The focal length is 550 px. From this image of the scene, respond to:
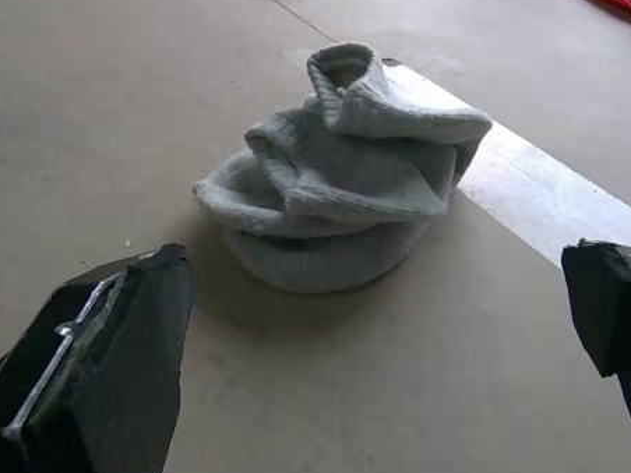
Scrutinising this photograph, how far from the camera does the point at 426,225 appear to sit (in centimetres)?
23.3

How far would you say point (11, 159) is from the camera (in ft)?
0.89

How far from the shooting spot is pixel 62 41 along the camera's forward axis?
0.36 meters

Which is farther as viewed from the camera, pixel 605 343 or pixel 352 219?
pixel 352 219

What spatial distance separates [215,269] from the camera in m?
0.23

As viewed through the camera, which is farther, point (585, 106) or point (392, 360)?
point (585, 106)

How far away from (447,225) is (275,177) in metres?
0.08

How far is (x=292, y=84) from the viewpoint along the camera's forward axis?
1.083 feet

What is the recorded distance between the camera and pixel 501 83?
0.34 meters

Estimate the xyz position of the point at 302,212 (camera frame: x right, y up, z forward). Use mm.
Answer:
(-5, 9, 206)

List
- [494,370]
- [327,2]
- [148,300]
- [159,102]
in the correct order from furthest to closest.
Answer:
[327,2] > [159,102] > [494,370] > [148,300]

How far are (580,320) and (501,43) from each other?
1.072 feet

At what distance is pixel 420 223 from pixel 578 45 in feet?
0.80

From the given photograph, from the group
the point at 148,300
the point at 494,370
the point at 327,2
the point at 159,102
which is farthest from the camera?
the point at 327,2

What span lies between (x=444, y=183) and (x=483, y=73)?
0.15 m

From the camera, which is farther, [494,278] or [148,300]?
[494,278]

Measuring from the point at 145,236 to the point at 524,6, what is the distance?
354 millimetres

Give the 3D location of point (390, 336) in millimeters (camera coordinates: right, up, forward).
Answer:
(28, -38, 206)

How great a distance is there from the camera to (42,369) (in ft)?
0.20

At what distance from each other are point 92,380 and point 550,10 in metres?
0.45

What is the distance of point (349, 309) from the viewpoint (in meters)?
0.21

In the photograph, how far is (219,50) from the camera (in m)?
0.36

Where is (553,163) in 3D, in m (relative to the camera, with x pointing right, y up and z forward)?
(0.125, 0.038, 0.280)
